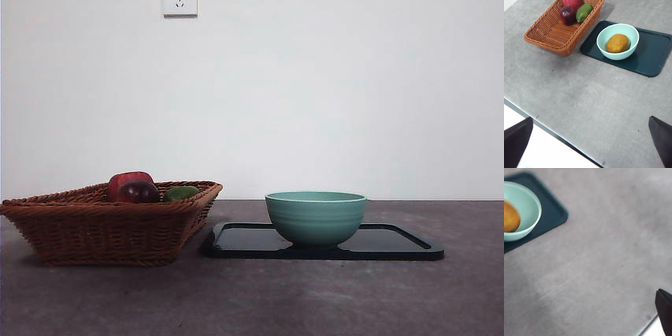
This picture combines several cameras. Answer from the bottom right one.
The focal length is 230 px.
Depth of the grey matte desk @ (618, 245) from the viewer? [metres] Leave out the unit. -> 0.515
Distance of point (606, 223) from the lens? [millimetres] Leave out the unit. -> 538
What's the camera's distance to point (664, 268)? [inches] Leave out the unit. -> 20.7
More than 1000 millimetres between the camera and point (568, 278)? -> no
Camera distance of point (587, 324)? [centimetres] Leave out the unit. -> 40.0
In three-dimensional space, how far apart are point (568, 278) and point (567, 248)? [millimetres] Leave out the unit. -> 66
